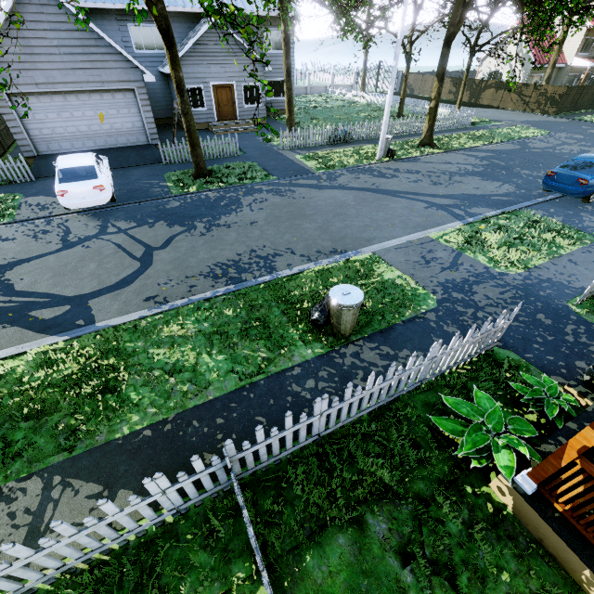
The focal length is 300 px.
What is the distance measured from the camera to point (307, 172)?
48.0 feet

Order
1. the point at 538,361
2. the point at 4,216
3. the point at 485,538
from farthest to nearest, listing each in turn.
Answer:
the point at 4,216 → the point at 538,361 → the point at 485,538

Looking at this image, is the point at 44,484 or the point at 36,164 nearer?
the point at 44,484

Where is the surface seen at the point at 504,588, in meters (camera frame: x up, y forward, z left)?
(-3.14, 3.20, -2.23)

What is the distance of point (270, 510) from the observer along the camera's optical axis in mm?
3707

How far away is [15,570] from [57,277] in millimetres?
6957

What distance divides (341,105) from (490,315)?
29.9m

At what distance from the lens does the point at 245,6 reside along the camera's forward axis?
2023 centimetres

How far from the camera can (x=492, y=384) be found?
499 centimetres

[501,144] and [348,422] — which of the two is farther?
[501,144]

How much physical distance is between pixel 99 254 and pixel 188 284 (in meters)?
3.30

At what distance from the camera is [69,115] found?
13852 mm

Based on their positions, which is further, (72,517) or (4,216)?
(4,216)

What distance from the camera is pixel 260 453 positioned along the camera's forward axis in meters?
3.81

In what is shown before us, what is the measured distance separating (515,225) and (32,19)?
19.8 meters

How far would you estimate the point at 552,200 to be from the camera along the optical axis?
39.3 ft

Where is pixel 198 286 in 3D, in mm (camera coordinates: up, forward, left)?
(274, 7613, 2534)

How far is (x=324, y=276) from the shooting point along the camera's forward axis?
309 inches

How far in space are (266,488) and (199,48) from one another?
23.6 m

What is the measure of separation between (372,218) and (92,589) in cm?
1076

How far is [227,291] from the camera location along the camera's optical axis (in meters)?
7.38

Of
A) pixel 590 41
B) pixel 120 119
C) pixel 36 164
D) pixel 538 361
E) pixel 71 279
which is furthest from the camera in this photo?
pixel 590 41

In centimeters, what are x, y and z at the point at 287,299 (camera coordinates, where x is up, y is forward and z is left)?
(-6, 716, 23)
